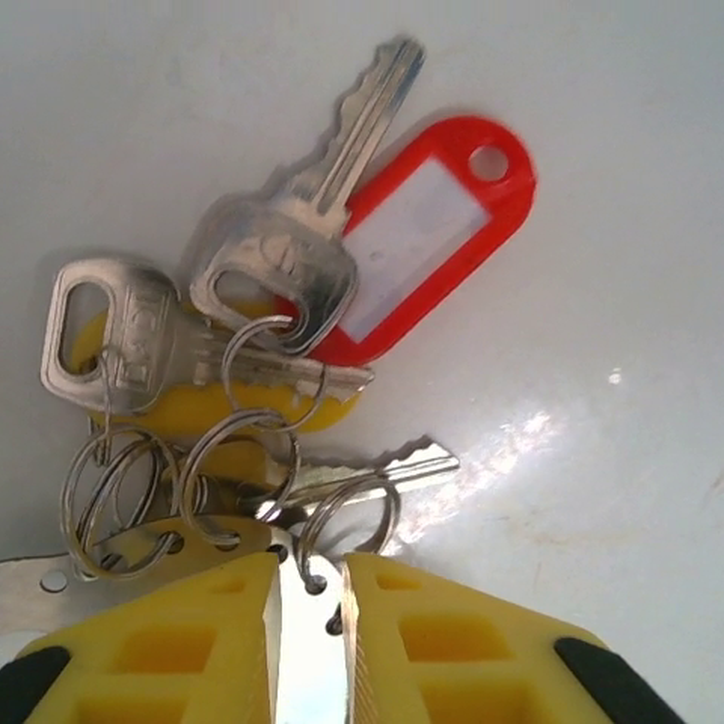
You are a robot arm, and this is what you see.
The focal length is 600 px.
Which side of the frame, left or right, would you cut away to lose the red tag at column 423, row 243 while keeping the yellow tag at column 225, row 404?
Answer: right
If someone blew on the yellow tag at column 225, row 404 from the side facing the middle of the photo, which way would it drift in the image, right or left?
Answer: left
With scissors working up from the picture's bottom, which of the red tag at column 423, row 243 or the yellow tag at column 225, row 404 do they reach first?
Answer: the yellow tag
